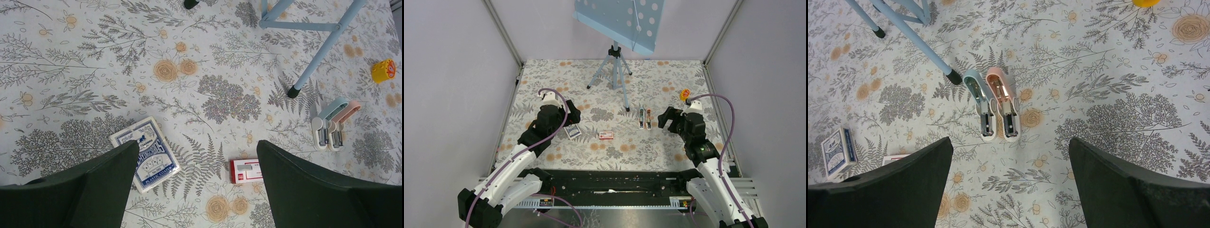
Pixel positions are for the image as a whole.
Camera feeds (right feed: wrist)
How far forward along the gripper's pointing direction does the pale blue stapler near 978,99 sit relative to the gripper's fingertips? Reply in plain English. In the pointing direction, the distance still to close between the jaws and the pale blue stapler near 978,99 is 6 in.
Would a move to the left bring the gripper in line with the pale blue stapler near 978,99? yes
